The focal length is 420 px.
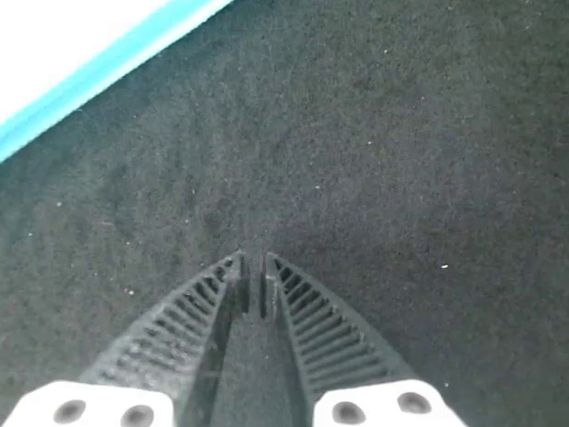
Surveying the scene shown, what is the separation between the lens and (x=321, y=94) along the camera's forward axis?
0.15 metres

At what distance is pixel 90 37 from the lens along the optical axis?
154 mm

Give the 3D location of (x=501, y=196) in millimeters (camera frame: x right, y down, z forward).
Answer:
(72, -6, 139)

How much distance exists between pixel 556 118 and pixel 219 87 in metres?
0.11

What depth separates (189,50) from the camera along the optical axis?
151 mm

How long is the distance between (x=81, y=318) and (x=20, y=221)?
0.04 metres

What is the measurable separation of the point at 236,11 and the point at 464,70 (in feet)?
0.27

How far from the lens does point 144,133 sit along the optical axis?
15.0 cm

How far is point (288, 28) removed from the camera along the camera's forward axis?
148mm

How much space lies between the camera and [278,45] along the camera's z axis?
0.15 m

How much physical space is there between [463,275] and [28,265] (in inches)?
6.00

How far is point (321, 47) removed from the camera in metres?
0.15

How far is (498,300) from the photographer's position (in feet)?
0.45

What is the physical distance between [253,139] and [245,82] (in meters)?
0.02

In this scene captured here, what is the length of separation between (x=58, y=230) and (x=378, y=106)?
122mm

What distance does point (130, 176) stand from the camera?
14.9cm

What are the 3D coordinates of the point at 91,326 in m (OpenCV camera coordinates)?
(-0.068, 0.040, 0.147)

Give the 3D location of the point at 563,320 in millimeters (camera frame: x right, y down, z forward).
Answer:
(89, 34, 135)
